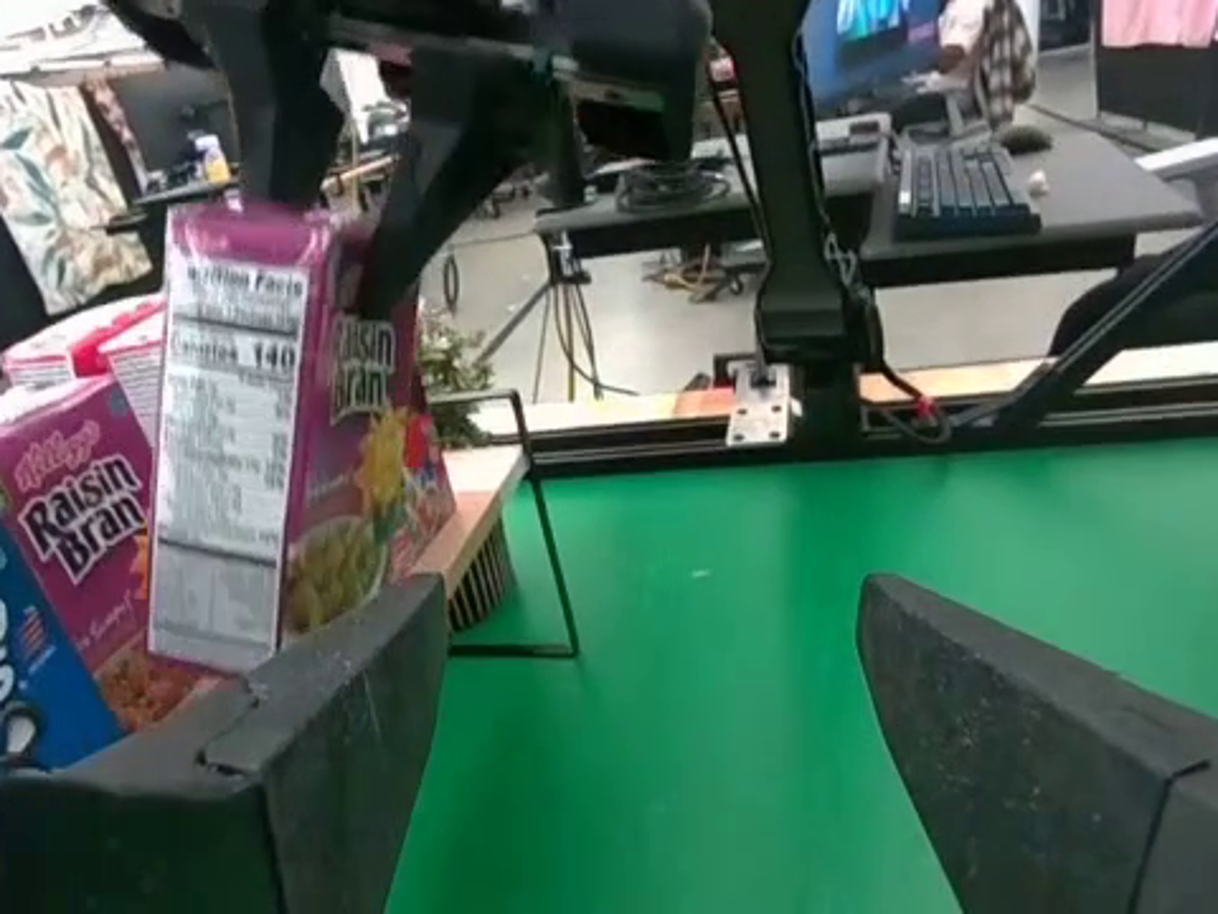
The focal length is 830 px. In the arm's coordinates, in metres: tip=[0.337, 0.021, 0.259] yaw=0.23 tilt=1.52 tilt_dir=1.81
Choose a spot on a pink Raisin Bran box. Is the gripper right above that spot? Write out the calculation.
Pink Raisin Bran box: pixel (34, 458)
Spot straight below the gripper: below the image
Error right in the image ≈ -0.177 m
Error up in the image ≈ 0.132 m
Image right, in the arm's axes = (cos(yaw), sin(yaw)) = (cos(0.23), sin(0.23)) = (0.974, 0.228)
Image up, in the arm's axes = (-sin(yaw), cos(yaw)) = (-0.228, 0.974)
Move = error right × image right + error up × image up = -0.177 × (0.974, 0.228) + 0.132 × (-0.228, 0.974) = (-0.202, 0.088) m
New position = tip + move = (0.337, 0.021) + (-0.202, 0.088) = (0.135, 0.109) m
Length of the move = √((-0.202)² + 0.088²) = 0.220 m
Lined up (within 0.02 m)? 0.220 ≥ 0.02, so no
